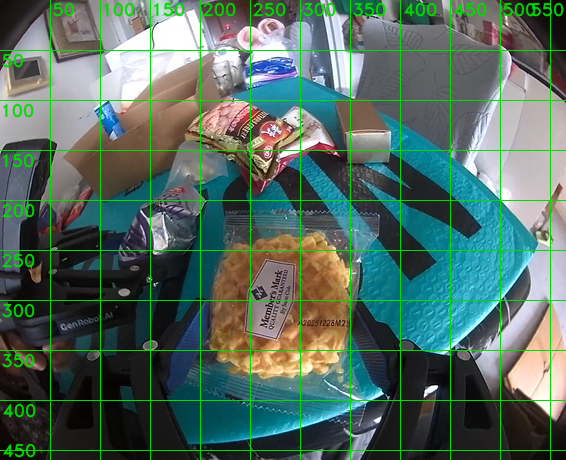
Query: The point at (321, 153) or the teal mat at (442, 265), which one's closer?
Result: In the depth comparison of the teal mat at (442, 265) and the point at (321, 153), the closer one is the teal mat at (442, 265).
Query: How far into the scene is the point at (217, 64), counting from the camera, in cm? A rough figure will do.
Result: The camera sees the point at (217, 64) at a depth of 43 centimeters.
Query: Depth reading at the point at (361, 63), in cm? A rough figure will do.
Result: From the viewpoint of this photo, the point at (361, 63) is 142 centimeters away.
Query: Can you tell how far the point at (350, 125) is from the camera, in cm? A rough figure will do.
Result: In camera coordinates, the point at (350, 125) has a depth of 18 centimeters.
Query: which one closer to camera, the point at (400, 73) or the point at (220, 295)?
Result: Between the point at (400, 73) and the point at (220, 295), the one more in the foreground is the point at (220, 295).
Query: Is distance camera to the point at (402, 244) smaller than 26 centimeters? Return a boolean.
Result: true
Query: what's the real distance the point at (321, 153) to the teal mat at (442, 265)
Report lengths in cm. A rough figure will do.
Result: The point at (321, 153) and the teal mat at (442, 265) sit about 16 centimeters from each other.
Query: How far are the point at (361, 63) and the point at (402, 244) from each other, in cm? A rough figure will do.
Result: The vector from the point at (361, 63) to the point at (402, 244) has a length of 221 centimeters.
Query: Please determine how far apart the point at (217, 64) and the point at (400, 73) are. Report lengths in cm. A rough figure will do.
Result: In the real scene, the point at (217, 64) and the point at (400, 73) are separated by 47 centimeters, point to point.
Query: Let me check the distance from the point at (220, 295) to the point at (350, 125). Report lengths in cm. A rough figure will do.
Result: Taking depth into account, the point at (220, 295) and the point at (350, 125) are 18 centimeters apart.
